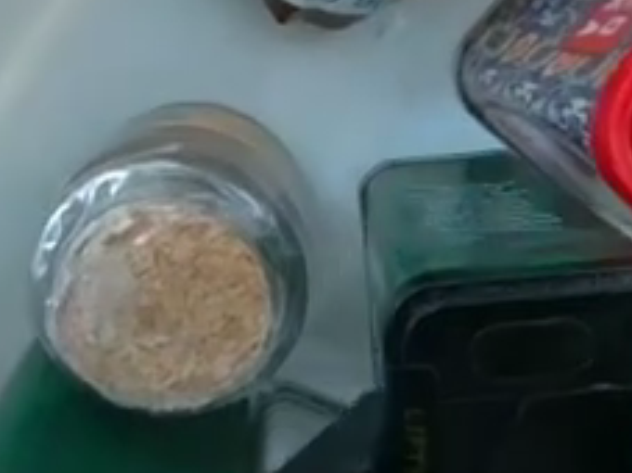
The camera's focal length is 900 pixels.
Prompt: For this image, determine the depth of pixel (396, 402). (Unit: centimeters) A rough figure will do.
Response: 8

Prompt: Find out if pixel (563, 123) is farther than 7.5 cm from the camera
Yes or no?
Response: Yes

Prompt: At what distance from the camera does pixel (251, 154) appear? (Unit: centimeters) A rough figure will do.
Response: 15

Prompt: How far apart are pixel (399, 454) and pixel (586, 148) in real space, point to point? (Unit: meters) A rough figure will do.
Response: 0.04

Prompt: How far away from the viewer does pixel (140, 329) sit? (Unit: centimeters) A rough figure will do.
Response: 13

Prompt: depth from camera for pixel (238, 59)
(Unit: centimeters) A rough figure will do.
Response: 18

